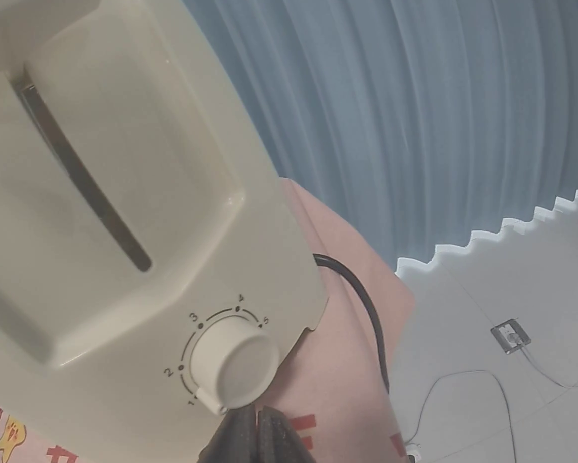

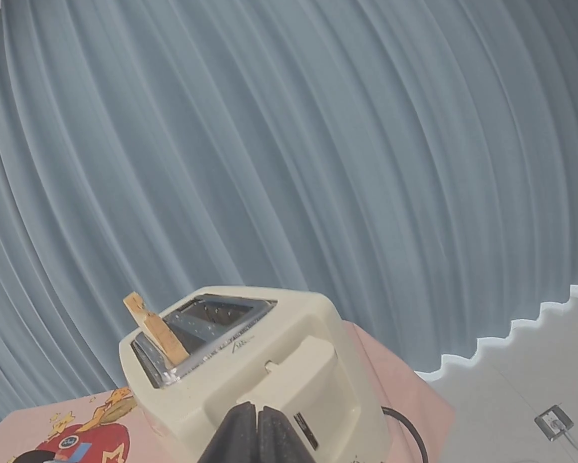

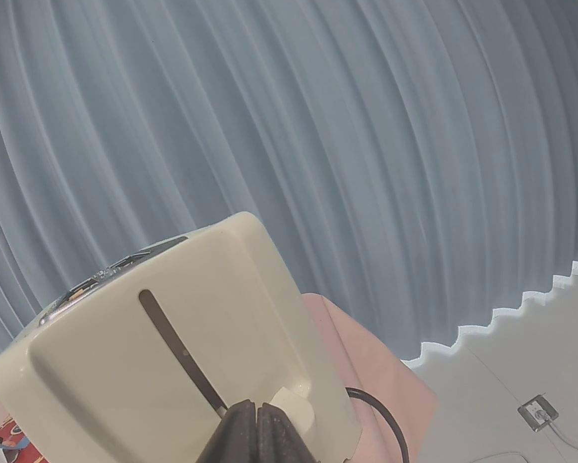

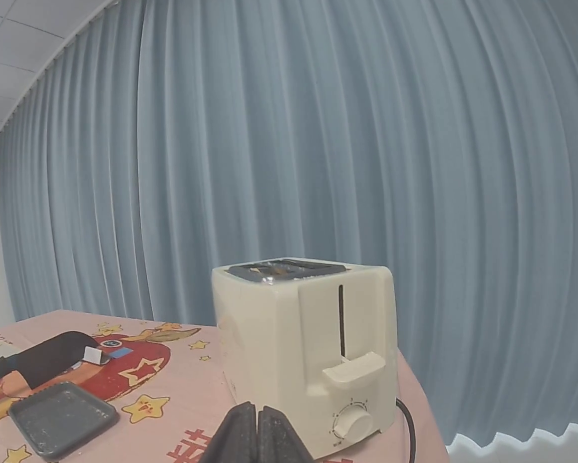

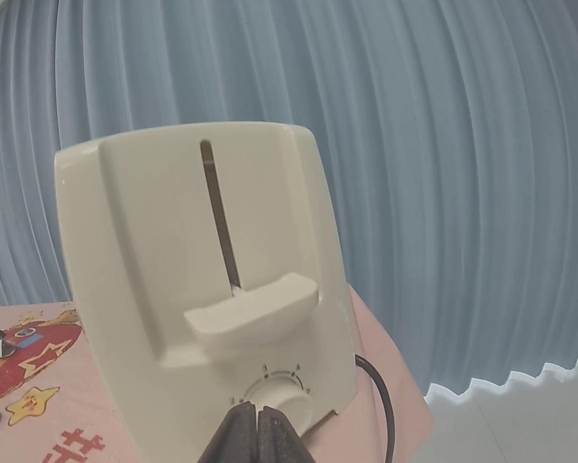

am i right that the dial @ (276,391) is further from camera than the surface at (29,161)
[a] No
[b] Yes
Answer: [a]
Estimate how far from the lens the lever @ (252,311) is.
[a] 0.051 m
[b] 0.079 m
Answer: [b]
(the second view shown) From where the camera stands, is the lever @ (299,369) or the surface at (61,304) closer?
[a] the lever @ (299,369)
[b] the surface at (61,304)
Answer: [a]
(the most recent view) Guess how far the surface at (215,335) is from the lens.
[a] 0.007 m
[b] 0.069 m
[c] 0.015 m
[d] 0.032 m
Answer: [b]
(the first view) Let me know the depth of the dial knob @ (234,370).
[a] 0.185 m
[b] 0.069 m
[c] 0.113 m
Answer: [b]
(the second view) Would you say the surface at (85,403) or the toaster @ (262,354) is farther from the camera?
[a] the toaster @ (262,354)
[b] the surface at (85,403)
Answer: [b]
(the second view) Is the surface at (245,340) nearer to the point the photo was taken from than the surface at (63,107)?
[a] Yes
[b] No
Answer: [a]
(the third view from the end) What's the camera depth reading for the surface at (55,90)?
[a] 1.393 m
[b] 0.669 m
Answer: [b]
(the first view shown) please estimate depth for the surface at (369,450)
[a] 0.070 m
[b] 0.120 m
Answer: [a]
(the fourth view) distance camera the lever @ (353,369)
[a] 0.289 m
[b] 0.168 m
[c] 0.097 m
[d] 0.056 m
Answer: [b]
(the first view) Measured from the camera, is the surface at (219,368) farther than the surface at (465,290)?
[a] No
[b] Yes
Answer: [a]
